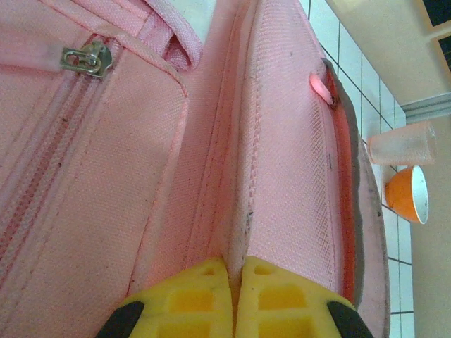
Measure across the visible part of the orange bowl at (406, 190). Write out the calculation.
Real size: about 9.9 cm
Edges: (403, 170), (410, 220)
Apparent size = sqrt((410 - 403)^2 + (220 - 170)^2) = 50 px
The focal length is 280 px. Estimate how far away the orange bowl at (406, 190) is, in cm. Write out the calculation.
Depth = focal length * real size / apparent size = 280 * 9.9 / 50 = 55.4 cm
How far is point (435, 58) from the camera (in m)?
0.61
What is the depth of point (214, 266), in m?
0.08
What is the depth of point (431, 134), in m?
0.48
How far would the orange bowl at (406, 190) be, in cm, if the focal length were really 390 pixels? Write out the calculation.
Depth = focal length * real size / apparent size = 390 * 9.9 / 50 = 77.2 cm
